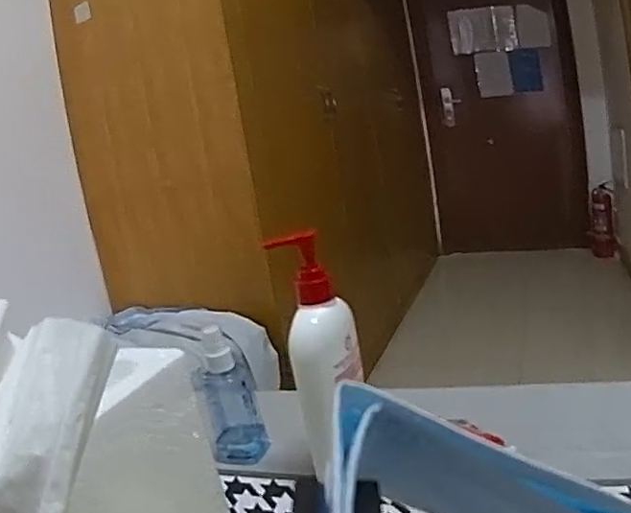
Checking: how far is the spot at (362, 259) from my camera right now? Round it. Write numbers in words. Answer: Two hundred thirty-seven centimetres.
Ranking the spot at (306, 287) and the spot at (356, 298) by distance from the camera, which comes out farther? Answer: The spot at (356, 298).
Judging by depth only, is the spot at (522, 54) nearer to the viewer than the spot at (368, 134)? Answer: No.
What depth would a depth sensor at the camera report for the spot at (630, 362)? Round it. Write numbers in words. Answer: Two hundred three centimetres.
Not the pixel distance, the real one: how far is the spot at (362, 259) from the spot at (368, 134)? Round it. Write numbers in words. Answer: Sixty-one centimetres.
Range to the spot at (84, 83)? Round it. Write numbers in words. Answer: One hundred sixty-three centimetres.
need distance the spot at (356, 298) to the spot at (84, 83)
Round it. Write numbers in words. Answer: One hundred twenty-seven centimetres.
